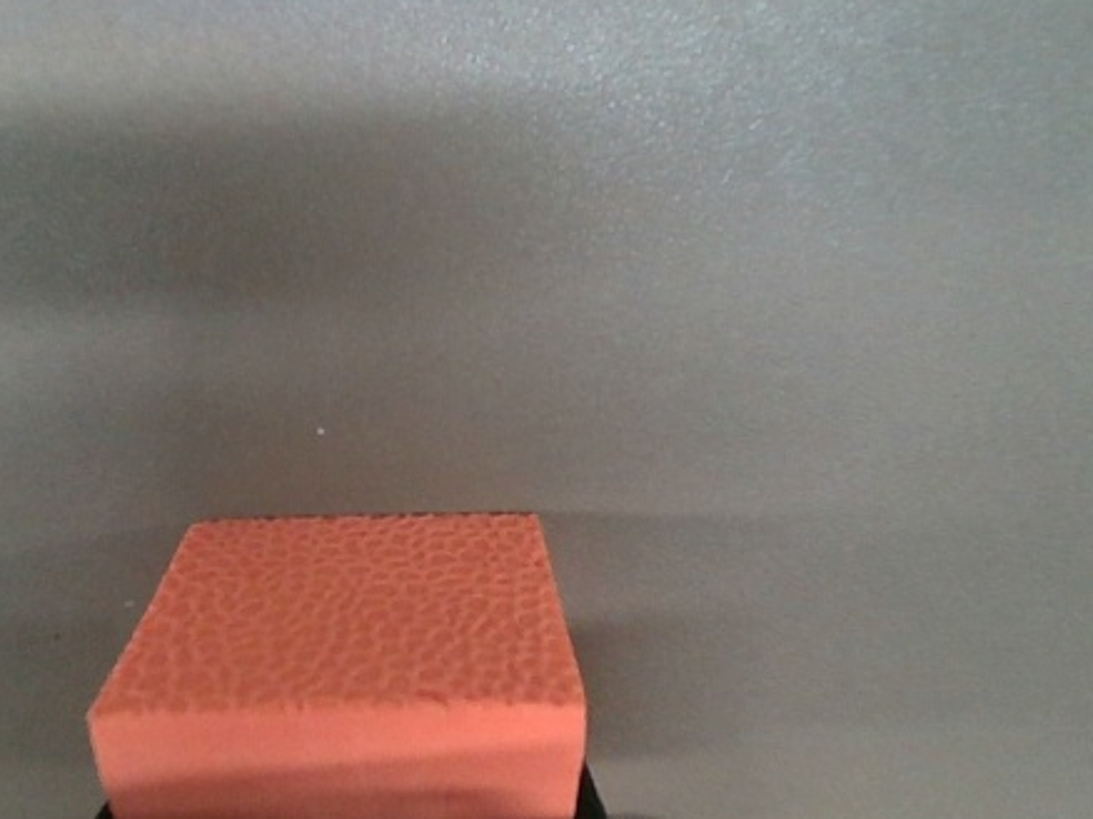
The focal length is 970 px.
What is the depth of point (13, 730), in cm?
17.2
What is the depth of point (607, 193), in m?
0.146
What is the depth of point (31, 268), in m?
0.149
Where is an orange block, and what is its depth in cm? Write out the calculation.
Location: (338, 712)
Edges: (98, 762), (580, 762)
Apparent span = 580 - 98 = 482 px
Actual span ≈ 5.8 cm
Distance = focal length * actual span / apparent span = 970 * 5.8 / 482 = 11.7 cm
